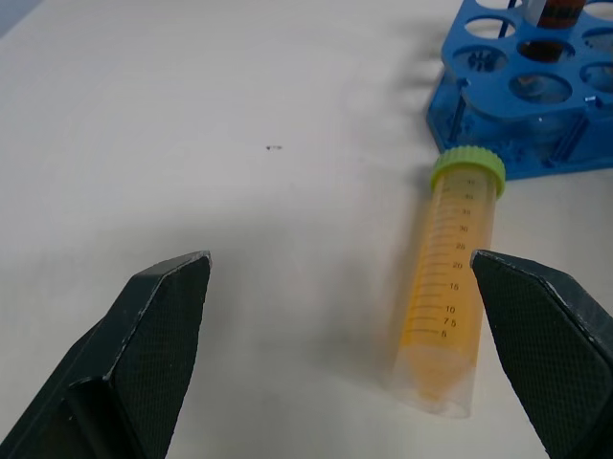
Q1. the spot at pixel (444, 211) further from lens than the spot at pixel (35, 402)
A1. yep

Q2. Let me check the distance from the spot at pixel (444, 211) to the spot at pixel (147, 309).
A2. Straight line: 144 millimetres.

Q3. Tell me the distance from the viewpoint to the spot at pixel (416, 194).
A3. It's about 207 millimetres away.

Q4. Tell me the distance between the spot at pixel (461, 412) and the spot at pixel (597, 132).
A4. They're about 161 millimetres apart.

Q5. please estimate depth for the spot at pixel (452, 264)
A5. I'd say 154 millimetres.

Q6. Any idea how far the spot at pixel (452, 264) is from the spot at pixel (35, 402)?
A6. I'd say 141 millimetres.

